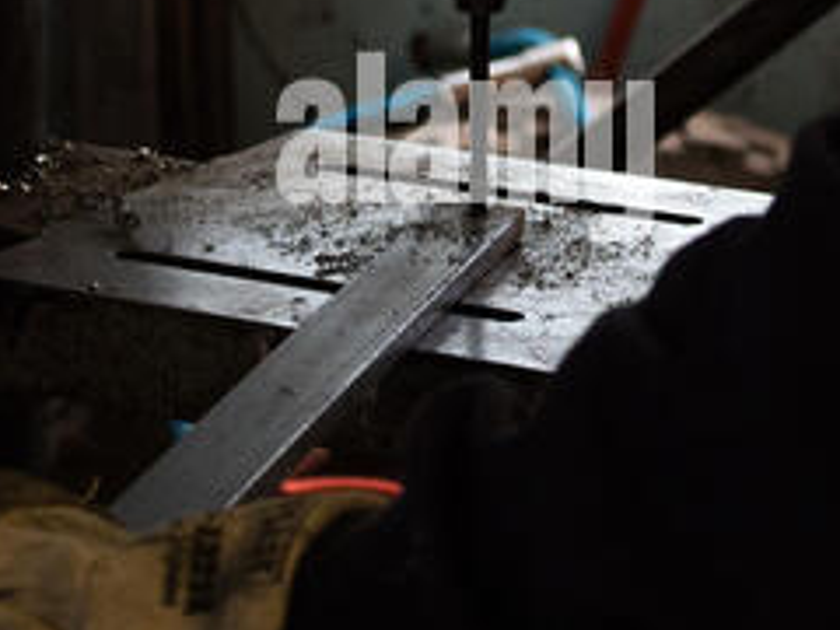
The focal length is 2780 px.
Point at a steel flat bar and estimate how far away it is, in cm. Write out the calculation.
Position in the image: (320, 369)
Endpoints: (134, 530), (516, 211)
Size in the image = √((516 − 134)² + (530 − 211)²) = 498 px
Physical size ≈ 19.2 cm
Depth = focal length × physical size / size in the image = 2780 × 19.2 / 498 = 107.2 cm
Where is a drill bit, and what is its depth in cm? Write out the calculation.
Position in the image: (481, 103)
Endpoints: (481, 211), (484, 8)
Size in the image = √((484 − 481)² + (211 − 8)²) = 203 px
Physical size ≈ 8.8 cm
Depth = focal length × physical size / size in the image = 2780 × 8.8 / 203 = 120.5 cm
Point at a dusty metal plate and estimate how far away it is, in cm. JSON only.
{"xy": [327, 246], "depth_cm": 122.3}
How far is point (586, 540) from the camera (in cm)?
83.8
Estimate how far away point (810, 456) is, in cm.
82.4
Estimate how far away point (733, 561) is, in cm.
83.0
